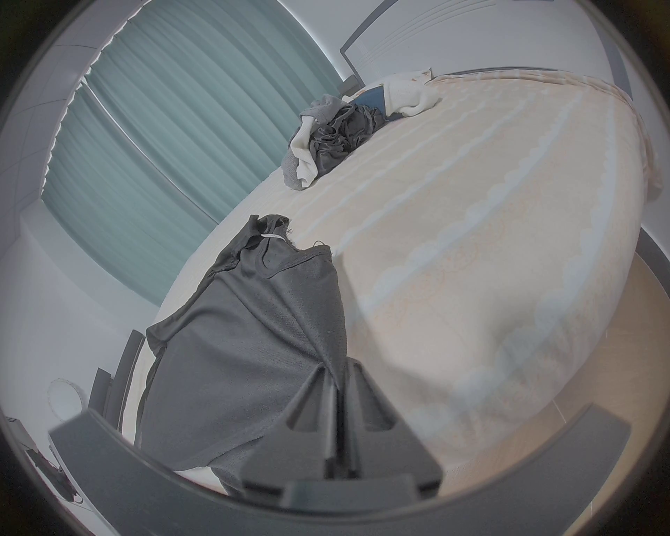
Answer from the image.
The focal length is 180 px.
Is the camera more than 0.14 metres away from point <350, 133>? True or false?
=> True
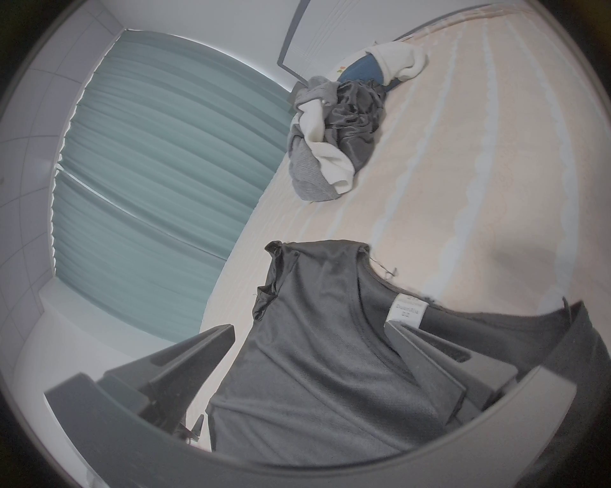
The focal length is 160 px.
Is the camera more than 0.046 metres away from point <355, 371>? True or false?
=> True
